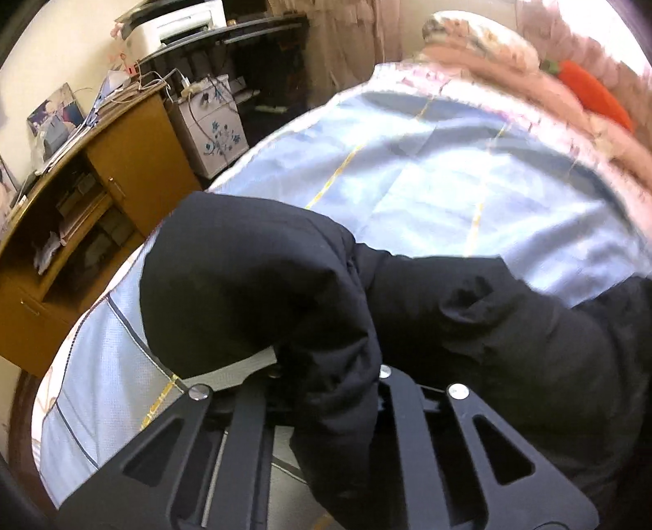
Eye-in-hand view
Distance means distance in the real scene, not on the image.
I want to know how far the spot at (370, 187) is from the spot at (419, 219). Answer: 2.4 in
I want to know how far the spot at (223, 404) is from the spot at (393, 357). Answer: 3.5 in
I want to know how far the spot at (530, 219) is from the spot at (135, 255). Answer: 17.2 in
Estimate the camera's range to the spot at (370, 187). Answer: 9.5 in
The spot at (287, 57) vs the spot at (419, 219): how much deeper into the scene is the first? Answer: 29.9 in
